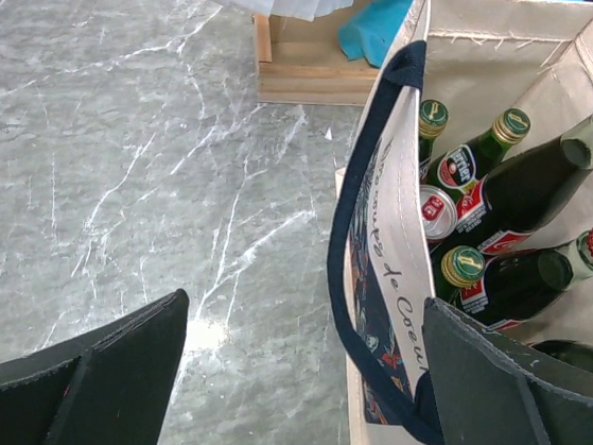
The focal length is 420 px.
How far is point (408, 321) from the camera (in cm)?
22.0
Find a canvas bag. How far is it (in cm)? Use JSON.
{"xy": [547, 57], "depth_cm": 31.9}
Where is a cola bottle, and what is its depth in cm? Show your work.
Location: (521, 283)
Opposite edges: (530, 249), (557, 299)
Span in the image = sqrt((557 - 530)**2 + (299 - 249)**2) = 57 px
True span ~ 3.9 cm
Depth = focal length * true span / span in the image = 420 * 3.9 / 57 = 28.7 cm
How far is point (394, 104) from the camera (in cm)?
25.6
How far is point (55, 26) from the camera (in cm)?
50.9
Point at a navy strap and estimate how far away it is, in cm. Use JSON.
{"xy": [403, 70], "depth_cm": 24.5}
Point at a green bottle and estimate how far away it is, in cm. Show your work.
Location: (463, 264)
Opposite edges: (444, 255), (468, 287)
Span in the image = sqrt((468 - 444)**2 + (287 - 255)**2) = 40 px
True span ~ 2.7 cm
Depth = focal length * true span / span in the image = 420 * 2.7 / 40 = 28.4 cm
